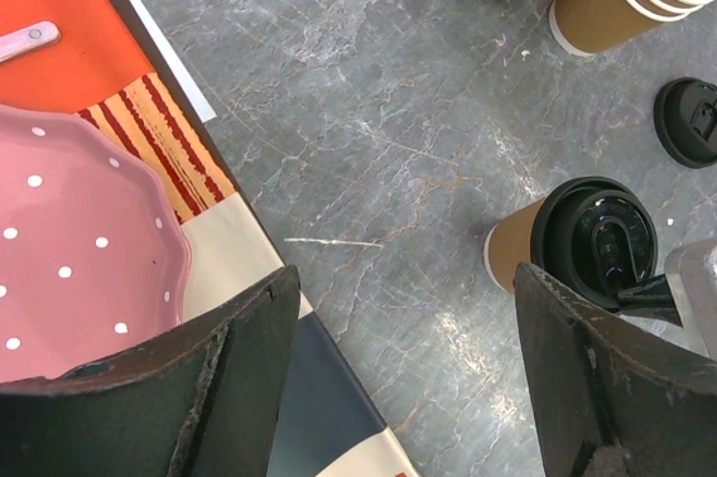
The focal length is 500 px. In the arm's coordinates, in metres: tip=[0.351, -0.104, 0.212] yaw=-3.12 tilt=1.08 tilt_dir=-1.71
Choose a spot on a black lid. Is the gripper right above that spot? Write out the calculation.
Black lid: pixel (694, 119)
Going straight down, the gripper lands at: (323, 290)
Error right in the picture ~ 0.332 m
Error up in the picture ~ 0.158 m
Picture right, in the arm's axes = (cos(yaw), sin(yaw)) = (cos(-3.12), sin(-3.12)) = (-1.000, -0.022)
Picture up, in the arm's axes = (-sin(yaw), cos(yaw)) = (0.022, -1.000)
Move = error right * picture right + error up * picture up = 0.332 * (-1.000, -0.022) + 0.158 * (0.022, -1.000) = (-0.329, -0.165) m
New position = tip + move = (0.351, -0.104) + (-0.329, -0.165) = (0.022, -0.269) m
Length of the move = sqrt((-0.329)**2 + (-0.165)**2) = 0.368 m
Lined up (within 0.02 m)? 0.368 >= 0.02, so no
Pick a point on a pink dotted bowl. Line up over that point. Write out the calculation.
Pink dotted bowl: pixel (94, 247)
Going straight down, the gripper lands at: (323, 290)
Error right in the picture ~ -0.138 m
Error up in the picture ~ 0.023 m
Picture right, in the arm's axes = (cos(yaw), sin(yaw)) = (cos(-3.12), sin(-3.12)) = (-1.000, -0.022)
Picture up, in the arm's axes = (-sin(yaw), cos(yaw)) = (0.022, -1.000)
Move = error right * picture right + error up * picture up = -0.138 * (-1.000, -0.022) + 0.023 * (0.022, -1.000) = (0.139, -0.020) m
New position = tip + move = (0.351, -0.104) + (0.139, -0.020) = (0.490, -0.124) m
Length of the move = sqrt(0.139**2 + (-0.020)**2) = 0.140 m
Already lined up (within 0.02 m)? 0.140 >= 0.02, so no
